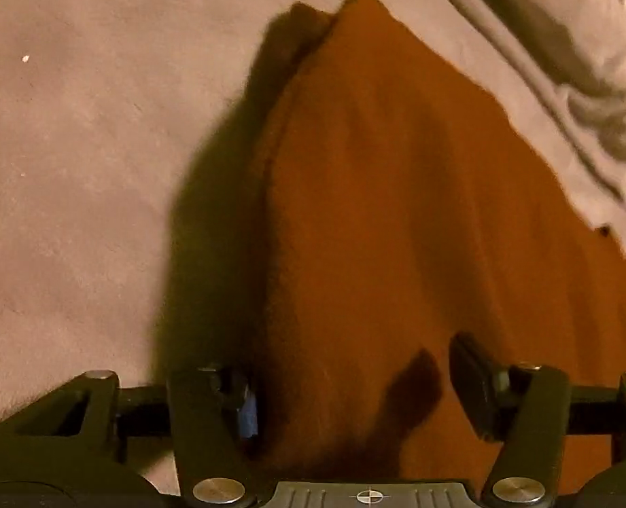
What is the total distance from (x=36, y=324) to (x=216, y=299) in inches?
2.29

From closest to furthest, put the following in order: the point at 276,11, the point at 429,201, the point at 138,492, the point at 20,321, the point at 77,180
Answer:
the point at 138,492 < the point at 20,321 < the point at 77,180 < the point at 429,201 < the point at 276,11

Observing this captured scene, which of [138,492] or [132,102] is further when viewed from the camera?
[132,102]

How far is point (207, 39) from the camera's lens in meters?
0.183

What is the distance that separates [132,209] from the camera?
0.144 meters

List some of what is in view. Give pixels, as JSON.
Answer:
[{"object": "rust-red garment", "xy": [421, 207]}]

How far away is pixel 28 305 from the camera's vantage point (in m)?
0.114

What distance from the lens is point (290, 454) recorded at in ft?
0.390

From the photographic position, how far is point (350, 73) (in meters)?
0.185

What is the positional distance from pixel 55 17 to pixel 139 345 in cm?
10.7

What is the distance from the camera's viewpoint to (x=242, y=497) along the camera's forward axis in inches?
2.52

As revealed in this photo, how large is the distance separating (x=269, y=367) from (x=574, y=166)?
0.415 meters

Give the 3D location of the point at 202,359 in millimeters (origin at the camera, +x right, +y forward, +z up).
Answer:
(-33, 146, -31)

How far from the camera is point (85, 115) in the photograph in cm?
14.0

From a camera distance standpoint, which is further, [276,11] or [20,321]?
[276,11]

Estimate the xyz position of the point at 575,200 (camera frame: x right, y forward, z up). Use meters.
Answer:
(0.226, 0.399, 0.045)

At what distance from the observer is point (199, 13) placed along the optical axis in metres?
0.184
